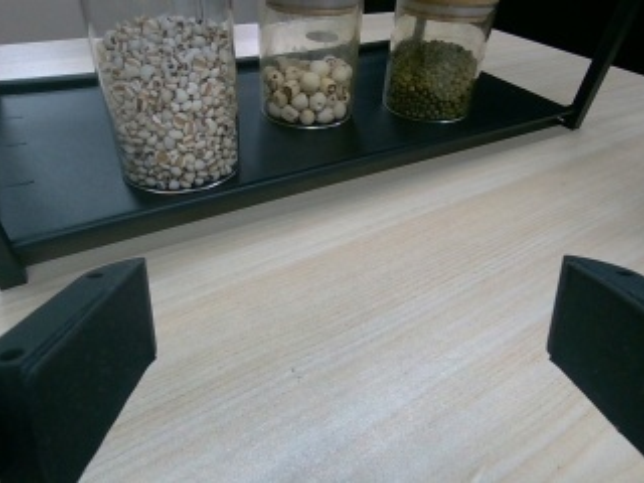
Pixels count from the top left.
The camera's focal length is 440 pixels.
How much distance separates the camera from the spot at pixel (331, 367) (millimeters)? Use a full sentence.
The camera is separated from the spot at pixel (331, 367) by 169 mm.

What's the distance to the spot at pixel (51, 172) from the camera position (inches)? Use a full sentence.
In this image, the depth of the spot at pixel (51, 172) is roughly 9.8 in.

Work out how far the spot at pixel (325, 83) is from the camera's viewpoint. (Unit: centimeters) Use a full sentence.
The spot at pixel (325, 83) is at a depth of 30.2 cm.

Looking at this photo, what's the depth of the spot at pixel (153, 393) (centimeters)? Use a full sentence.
The camera is separated from the spot at pixel (153, 393) by 15.3 cm.

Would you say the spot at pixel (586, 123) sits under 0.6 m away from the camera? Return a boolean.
true

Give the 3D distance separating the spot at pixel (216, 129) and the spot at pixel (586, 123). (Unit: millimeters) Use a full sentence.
The vector from the spot at pixel (216, 129) to the spot at pixel (586, 123) has a length of 344 mm.

